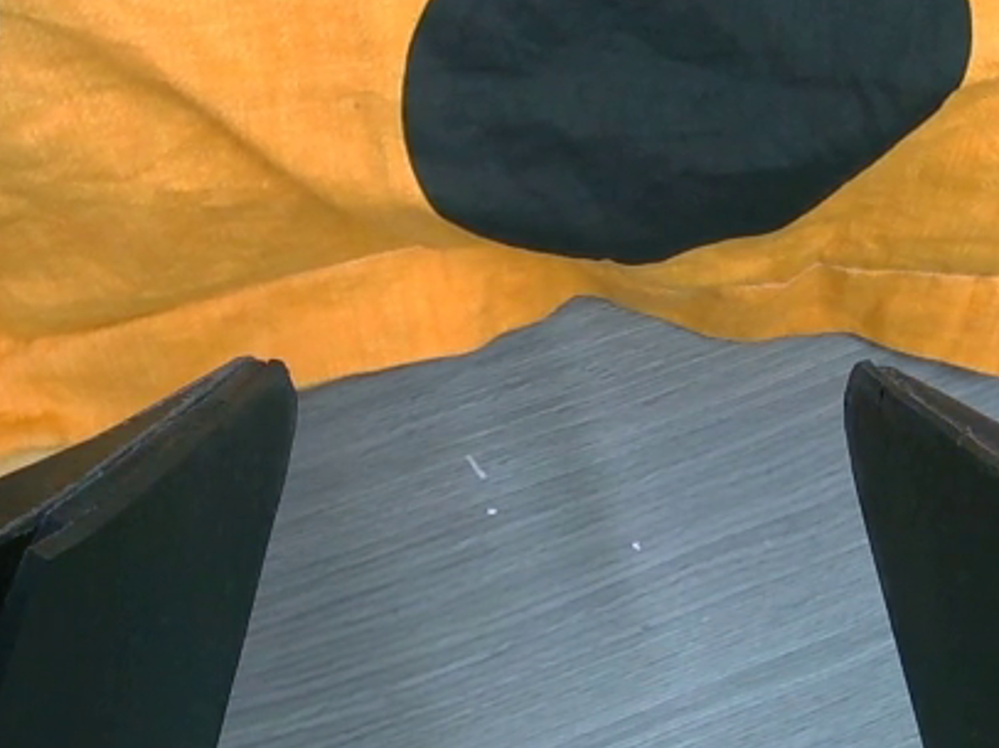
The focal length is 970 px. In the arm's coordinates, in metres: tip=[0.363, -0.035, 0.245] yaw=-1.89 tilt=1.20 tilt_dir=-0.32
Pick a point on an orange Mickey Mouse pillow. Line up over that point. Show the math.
Orange Mickey Mouse pillow: pixel (330, 23)
Spot straight below the gripper: (572, 505)
Gap right in the image ≈ -0.065 m
Gap up in the image ≈ 0.116 m
Image right, in the arm's axes = (cos(yaw), sin(yaw)) = (cos(-1.89), sin(-1.89)) = (-0.314, -0.949)
Image up, in the arm's axes = (-sin(yaw), cos(yaw)) = (0.949, -0.314)
Move = gap right × image right + gap up × image up = -0.065 × (-0.314, -0.949) + 0.116 × (0.949, -0.314) = (0.130, 0.025) m
Goal = tip + move = (0.363, -0.035) + (0.130, 0.025) = (0.493, -0.010) m
Length of the move = √(0.130² + 0.025²) = 0.132 m
Lined up before the move (within 0.02 m)? 0.132 ≥ 0.02, so no
